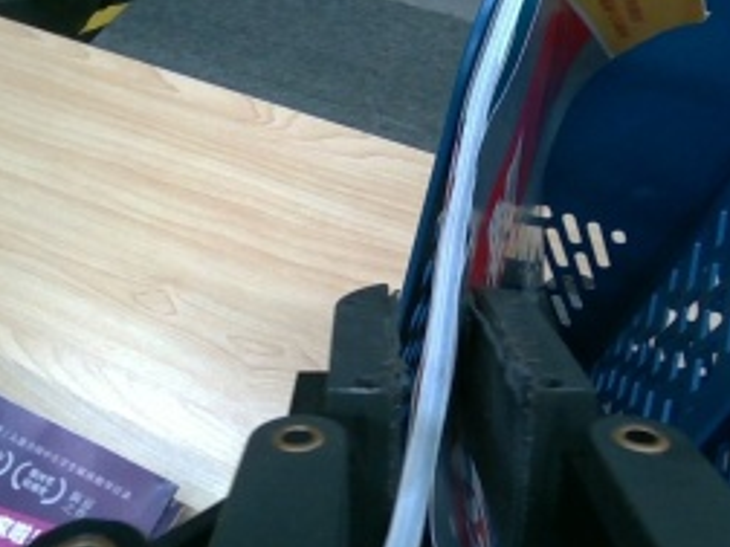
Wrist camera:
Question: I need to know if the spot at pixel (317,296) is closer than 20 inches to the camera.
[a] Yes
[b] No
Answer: [a]

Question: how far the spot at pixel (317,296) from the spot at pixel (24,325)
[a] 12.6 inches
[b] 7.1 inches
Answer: [b]

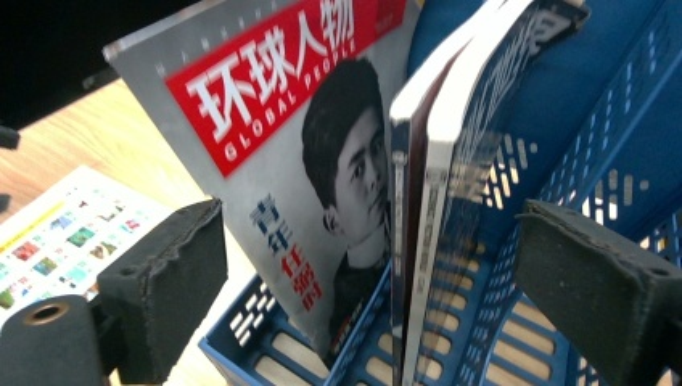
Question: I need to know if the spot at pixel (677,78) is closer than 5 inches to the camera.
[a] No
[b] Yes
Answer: [a]

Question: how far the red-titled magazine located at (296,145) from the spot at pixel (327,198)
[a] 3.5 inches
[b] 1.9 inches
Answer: [b]

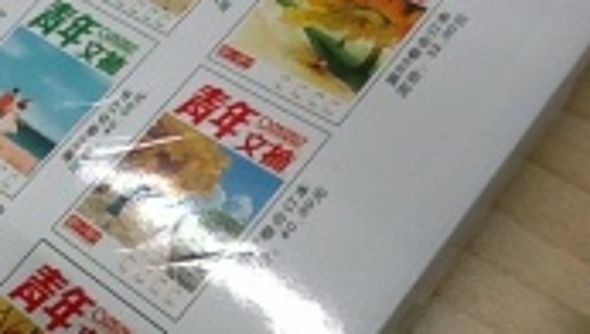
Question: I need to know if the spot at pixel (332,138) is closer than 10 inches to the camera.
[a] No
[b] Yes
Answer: [b]

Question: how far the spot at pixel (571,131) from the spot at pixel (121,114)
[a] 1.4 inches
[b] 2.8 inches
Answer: [b]

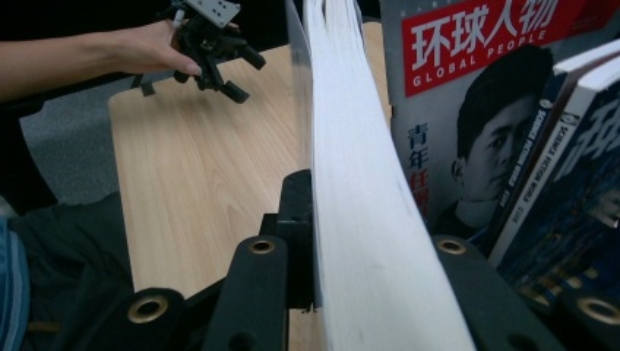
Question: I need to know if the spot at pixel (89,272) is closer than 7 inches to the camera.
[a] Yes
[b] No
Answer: [b]

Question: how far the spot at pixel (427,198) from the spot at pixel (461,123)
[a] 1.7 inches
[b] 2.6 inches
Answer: [b]

